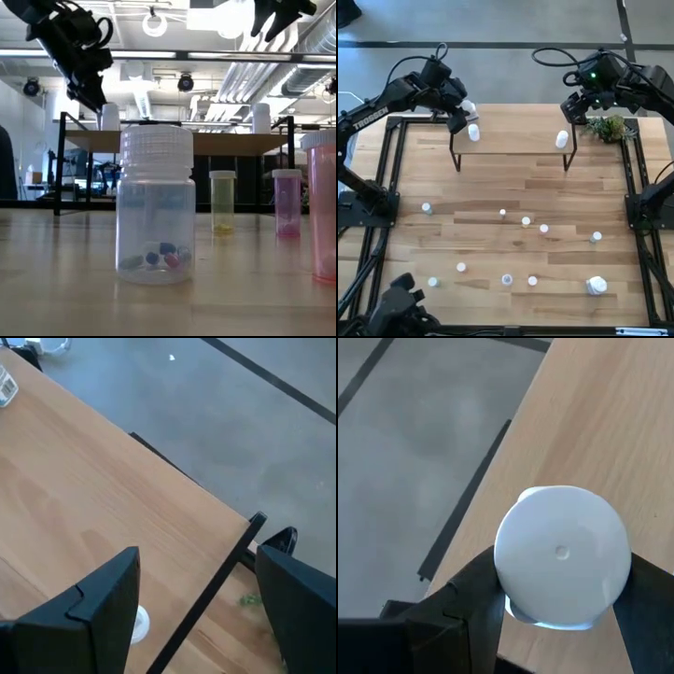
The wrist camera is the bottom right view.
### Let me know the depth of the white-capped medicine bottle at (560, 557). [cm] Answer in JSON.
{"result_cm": 8.1}

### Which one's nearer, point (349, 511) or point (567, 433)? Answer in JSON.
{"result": "point (567, 433)"}

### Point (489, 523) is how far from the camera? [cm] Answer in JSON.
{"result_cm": 18.3}

